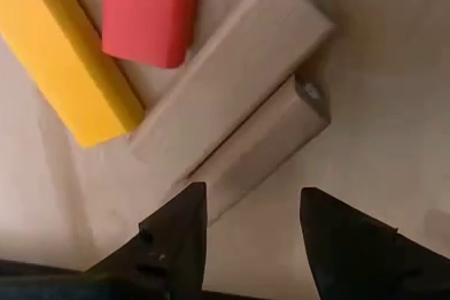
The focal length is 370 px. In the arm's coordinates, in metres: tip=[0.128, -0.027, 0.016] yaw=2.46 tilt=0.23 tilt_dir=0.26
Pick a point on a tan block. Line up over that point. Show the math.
Tan block: at (258, 145)
Going straight down, the gripper lands at: (262, 171)
Error right in the picture: about -0.002 m
Error up in the picture: about 0.010 m
Picture right, in the arm's axes = (cos(yaw), sin(yaw)) = (cos(2.46), sin(2.46)) = (-0.777, 0.630)
Picture up, in the arm's axes = (-sin(yaw), cos(yaw)) = (-0.630, -0.777)
Move = error right * picture right + error up * picture up = -0.002 * (-0.777, 0.630) + 0.010 * (-0.630, -0.777) = (-0.005, -0.009) m
Target = tip + move = (0.128, -0.027) + (-0.005, -0.009) = (0.123, -0.036) m
Length of the move = sqrt((-0.005)^2 + (-0.009)^2) = 0.010 m
Lined up already (within 0.02 m)? 0.010 < 0.02, so yes
